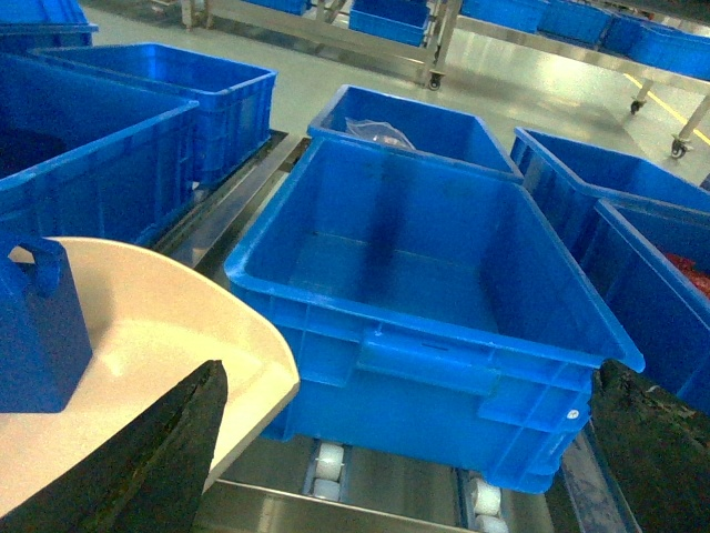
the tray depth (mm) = 279
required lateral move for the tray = left
